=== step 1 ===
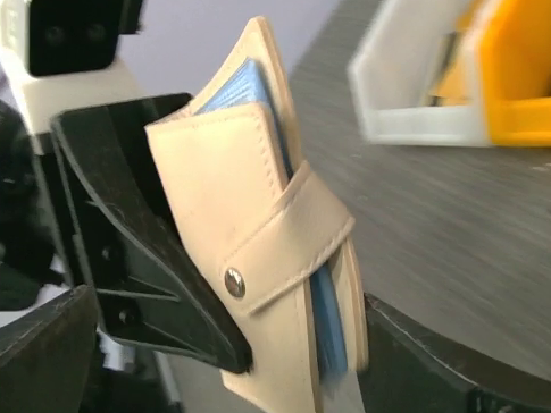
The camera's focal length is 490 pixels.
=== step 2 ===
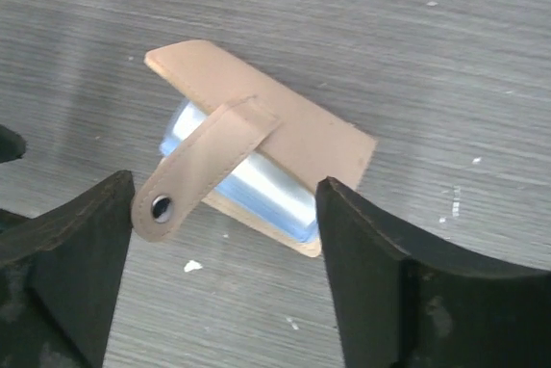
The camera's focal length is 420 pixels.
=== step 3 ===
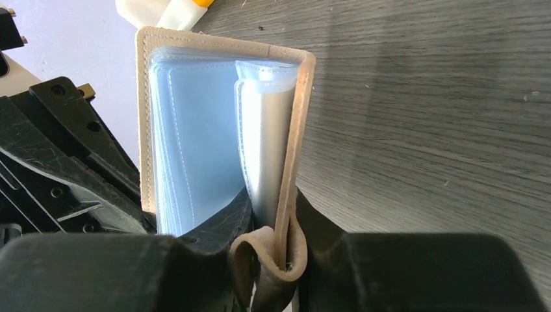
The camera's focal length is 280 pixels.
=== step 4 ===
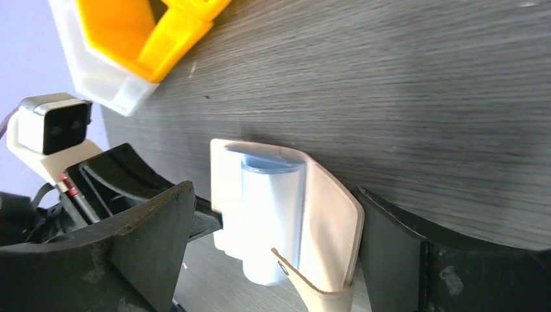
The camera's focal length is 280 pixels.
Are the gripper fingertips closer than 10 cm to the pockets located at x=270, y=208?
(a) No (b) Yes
b
